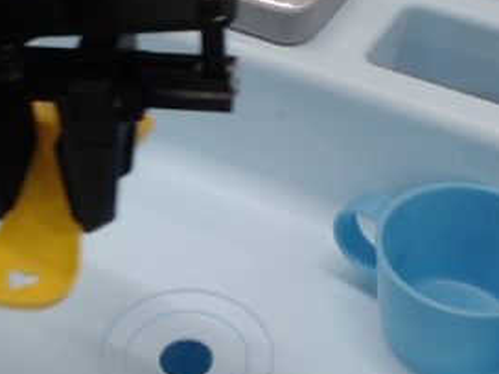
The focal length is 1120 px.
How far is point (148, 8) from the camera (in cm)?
26.0
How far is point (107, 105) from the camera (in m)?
0.267
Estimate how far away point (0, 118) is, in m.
0.297
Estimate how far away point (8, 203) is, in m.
0.305
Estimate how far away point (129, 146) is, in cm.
30.7
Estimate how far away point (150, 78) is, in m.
0.271
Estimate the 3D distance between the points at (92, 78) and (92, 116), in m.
0.010
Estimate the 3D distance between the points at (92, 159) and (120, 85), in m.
0.022
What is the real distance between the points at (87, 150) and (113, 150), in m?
0.007
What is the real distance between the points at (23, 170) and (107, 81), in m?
0.059
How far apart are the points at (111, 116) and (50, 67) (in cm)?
2.1
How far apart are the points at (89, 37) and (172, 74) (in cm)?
2.2
